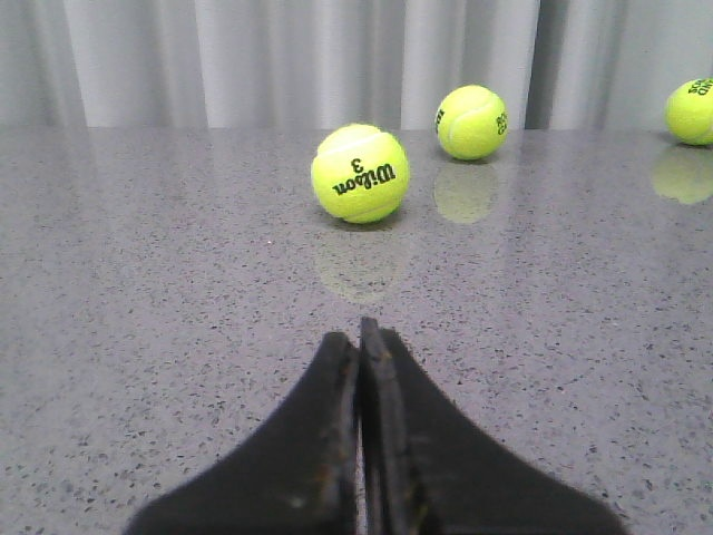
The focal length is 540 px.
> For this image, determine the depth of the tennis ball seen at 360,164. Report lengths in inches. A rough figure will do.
14 inches
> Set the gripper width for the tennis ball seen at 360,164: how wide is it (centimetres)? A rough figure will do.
7 centimetres
